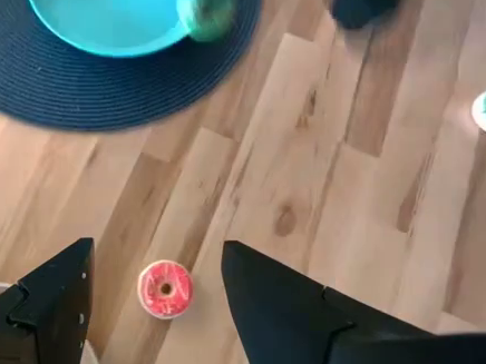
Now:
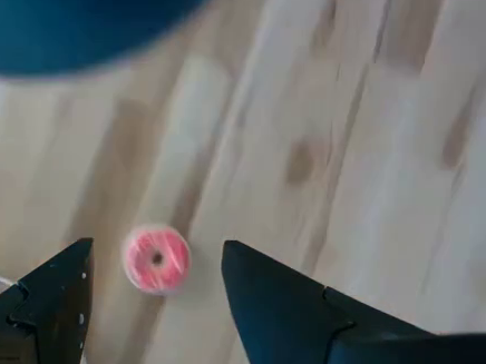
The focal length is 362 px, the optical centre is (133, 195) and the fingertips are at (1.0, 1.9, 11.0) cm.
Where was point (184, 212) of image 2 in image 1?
[189, 253]
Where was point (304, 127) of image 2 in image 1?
[289, 189]
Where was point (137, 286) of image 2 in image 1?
[149, 311]
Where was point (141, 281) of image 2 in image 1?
[152, 306]
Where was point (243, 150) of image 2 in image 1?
[239, 204]
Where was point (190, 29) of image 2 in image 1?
[202, 107]
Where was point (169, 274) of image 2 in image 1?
[176, 302]
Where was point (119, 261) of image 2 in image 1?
[134, 289]
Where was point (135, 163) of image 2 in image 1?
[151, 206]
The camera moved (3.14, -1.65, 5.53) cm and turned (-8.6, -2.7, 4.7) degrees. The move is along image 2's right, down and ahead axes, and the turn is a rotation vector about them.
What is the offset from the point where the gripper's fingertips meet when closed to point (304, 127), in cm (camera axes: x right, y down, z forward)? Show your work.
Same point in image 1: (289, 189)
Lens distortion: small
Corrected for the turn = (289, 189) rotated by (8.6, 2.7, -4.7) degrees = (309, 119)
Parallax in y = 119 − 127 = -8 px, too small to triangulate
Estimated depth ≈ 28.6 cm
Right of the camera ≈ 13.7 cm
Down from the camera ≈ -5.4 cm
From the fingertips = (right, down, depth) − fingertips = (13.7, -5.4, 28.6) − (1.0, 1.9, 11.0) = (12.7, -7.3, 17.6) cm
If I closed now, would that point be between the fingertips? no
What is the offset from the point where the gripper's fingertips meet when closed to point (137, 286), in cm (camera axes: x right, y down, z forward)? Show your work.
Same point in image 1: (149, 311)
Lens distortion: small
Corrected for the turn = (149, 311) rotated by (8.6, 2.7, -4.7) degrees = (172, 251)
Parallax in x = 172 − 137 = 35 px
Pixels from centre = 172 − 133 = 39 px
Depth = (focal length × move right − pixels from centre × move ahead) / parallax = (362 × 3.14 − 39 × 5.53) / 35 = (1136.68 − 215.67) / 35 = 921.01 / 35 = 26.3 cm
Right of the camera = (x − centre x) × depth / focal length = (137 − 133) × 26.3 / 362 = 0.3 cm
Down from the camera = (y − centre y) × depth / focal length = (286 − 195) × 26.3 / 362 = 6.6 cm
From the fingertips = (right, down, depth) − fingertips = (0.3, 6.6, 26.3) − (1.0, 1.9, 11.0) = (-0.7, 4.7, 15.3) cm
If I closed now, would that point be between the fingertips? no
